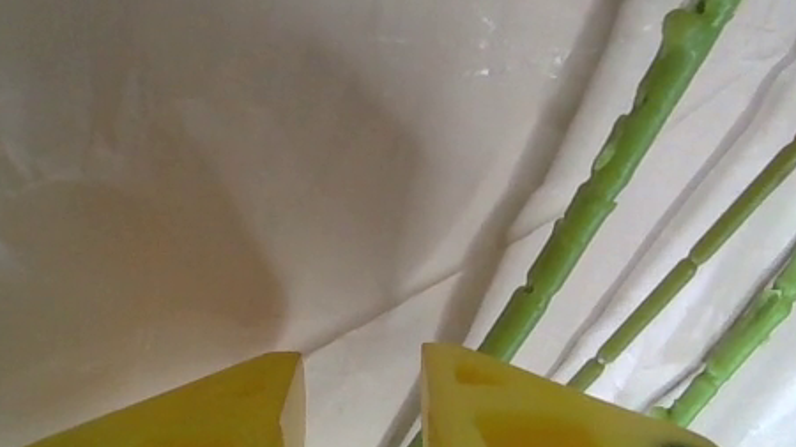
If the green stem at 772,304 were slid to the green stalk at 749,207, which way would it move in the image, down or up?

up

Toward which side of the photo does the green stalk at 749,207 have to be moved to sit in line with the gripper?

left

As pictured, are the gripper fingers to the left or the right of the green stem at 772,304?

left

